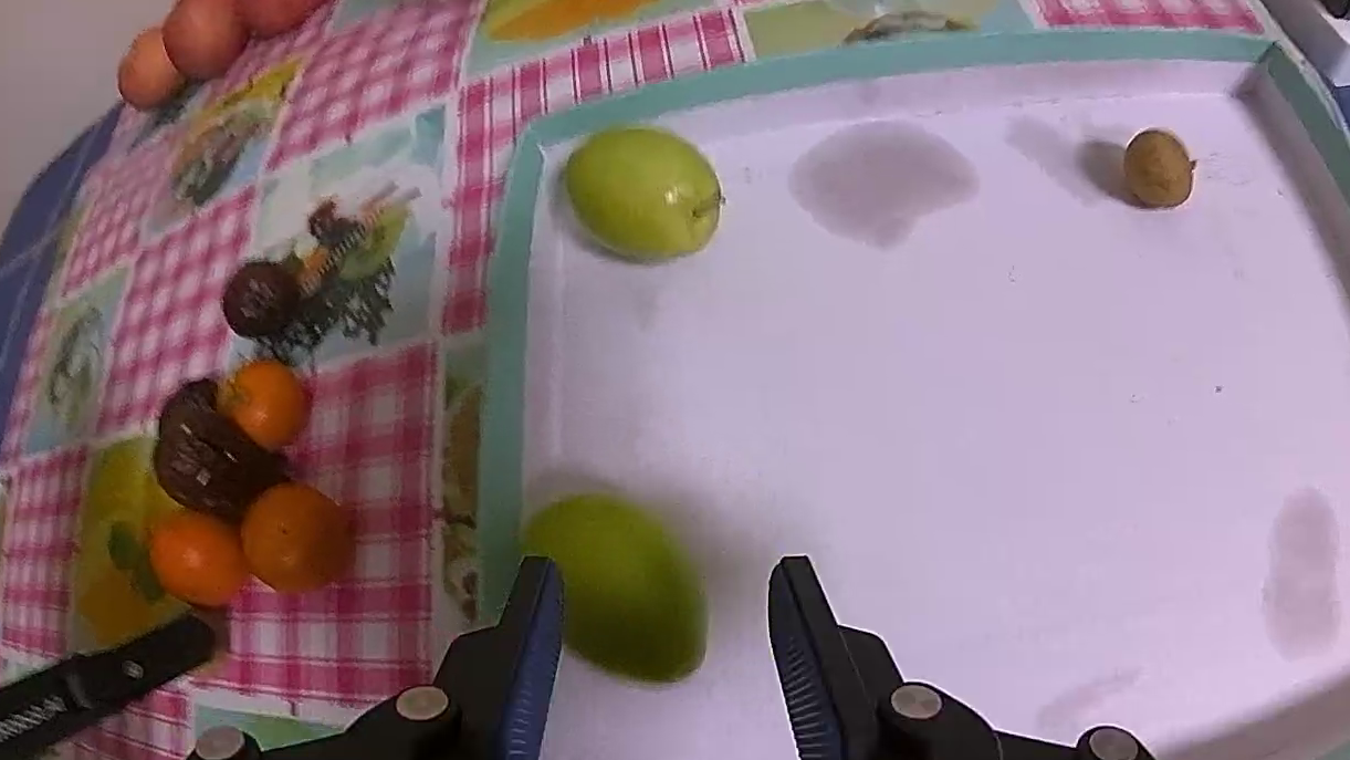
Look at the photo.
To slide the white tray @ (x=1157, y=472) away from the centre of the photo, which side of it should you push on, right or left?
left
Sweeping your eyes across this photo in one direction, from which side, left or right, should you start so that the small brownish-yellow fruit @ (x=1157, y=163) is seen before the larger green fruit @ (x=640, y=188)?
right
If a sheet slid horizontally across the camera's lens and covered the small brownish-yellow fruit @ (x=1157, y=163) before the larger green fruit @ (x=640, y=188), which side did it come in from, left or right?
right
